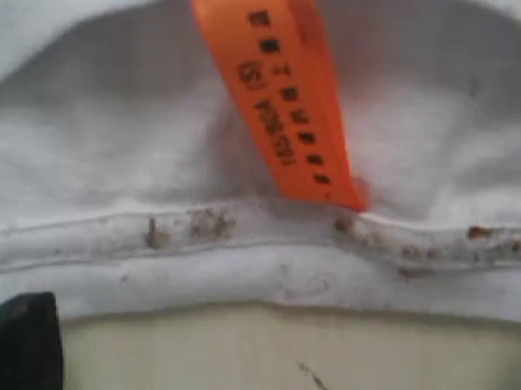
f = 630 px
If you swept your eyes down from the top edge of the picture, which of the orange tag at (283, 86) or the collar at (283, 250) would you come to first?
the orange tag
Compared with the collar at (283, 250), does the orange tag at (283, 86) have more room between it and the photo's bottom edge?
yes
